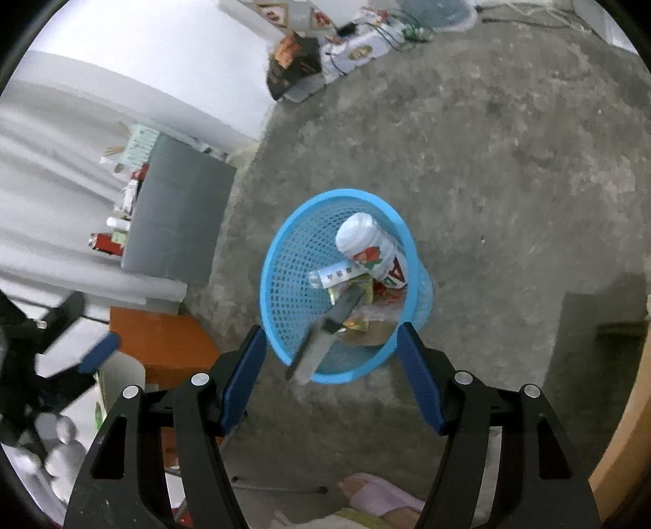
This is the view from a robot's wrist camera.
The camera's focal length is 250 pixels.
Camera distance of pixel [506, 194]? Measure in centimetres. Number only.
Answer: 32.1
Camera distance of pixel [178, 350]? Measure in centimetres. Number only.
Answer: 61.8
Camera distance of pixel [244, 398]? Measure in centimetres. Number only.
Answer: 8.0
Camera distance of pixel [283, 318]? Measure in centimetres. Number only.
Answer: 35.4
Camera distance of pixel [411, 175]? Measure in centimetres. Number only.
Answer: 43.8
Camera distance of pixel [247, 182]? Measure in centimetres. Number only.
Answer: 83.9
